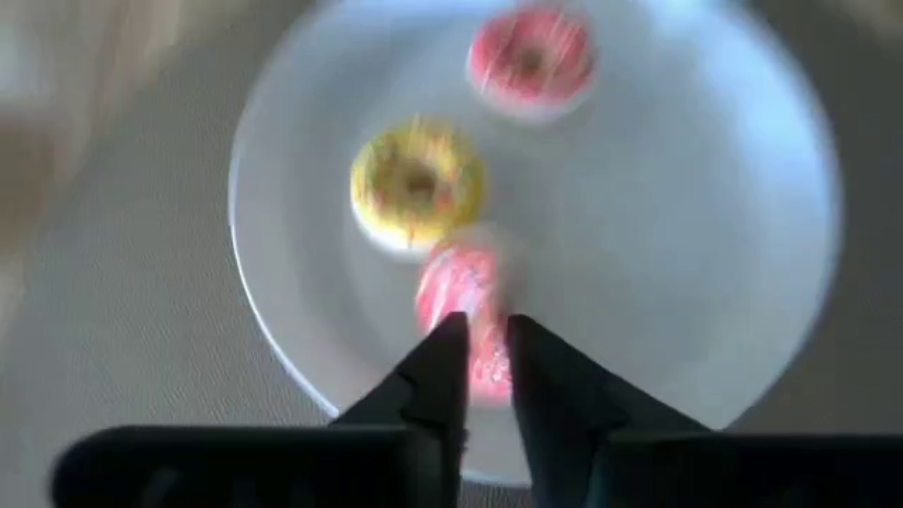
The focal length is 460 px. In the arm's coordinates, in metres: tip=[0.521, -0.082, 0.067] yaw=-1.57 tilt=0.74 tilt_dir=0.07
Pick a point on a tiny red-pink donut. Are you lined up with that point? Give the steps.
Tiny red-pink donut: at (541, 28)
Going straight down, the gripper lands at: (495, 359)
Gap right in the image ≈ 0.022 m
Gap up in the image ≈ 0.123 m
Image right, in the arm's axes = (cos(yaw), sin(yaw)) = (cos(-1.57), sin(-1.57)) = (0.001, -1.000)
Image up, in the arm's axes = (-sin(yaw), cos(yaw)) = (1.000, 0.001)
Move = gap right × image right + gap up × image up = 0.022 × (0.001, -1.000) + 0.123 × (1.000, 0.001) = (0.123, -0.022) m
New position = tip + move = (0.521, -0.082) + (0.123, -0.022) = (0.644, -0.104) m
Distance to move = √(0.123² + (-0.022)²) = 0.125 m
Lined up (within 0.02 m)? 0.125 ≥ 0.02, so no
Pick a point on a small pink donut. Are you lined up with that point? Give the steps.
Small pink donut: at (459, 280)
Going straight down, the gripper lands at: (495, 359)
Gap right in the image ≈ -0.010 m
Gap up in the image ≈ 0.025 m
Image right, in the arm's axes = (cos(yaw), sin(yaw)) = (cos(-1.57), sin(-1.57)) = (0.001, -1.000)
Image up, in the arm's axes = (-sin(yaw), cos(yaw)) = (1.000, 0.001)
Move = gap right × image right + gap up × image up = -0.010 × (0.001, -1.000) + 0.025 × (1.000, 0.001) = (0.025, 0.010) m
New position = tip + move = (0.521, -0.082) + (0.025, 0.010) = (0.546, -0.072) m
Distance to move = √(0.025² + 0.010²) = 0.027 m
Lined up (within 0.02 m)? 0.027 ≥ 0.02, so no
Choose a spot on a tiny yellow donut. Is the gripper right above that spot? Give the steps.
Tiny yellow donut: at (418, 184)
Going straight down, the gripper lands at: (495, 359)
Gap right in the image ≈ -0.024 m
Gap up in the image ≈ 0.059 m
Image right, in the arm's axes = (cos(yaw), sin(yaw)) = (cos(-1.57), sin(-1.57)) = (0.001, -1.000)
Image up, in the arm's axes = (-sin(yaw), cos(yaw)) = (1.000, 0.001)
Move = gap right × image right + gap up × image up = -0.024 × (0.001, -1.000) + 0.059 × (1.000, 0.001) = (0.059, 0.024) m
New position = tip + move = (0.521, -0.082) + (0.059, 0.024) = (0.580, -0.058) m
Distance to move = √(0.059² + 0.024²) = 0.064 m
Lined up (within 0.02 m)? 0.064 ≥ 0.02, so no
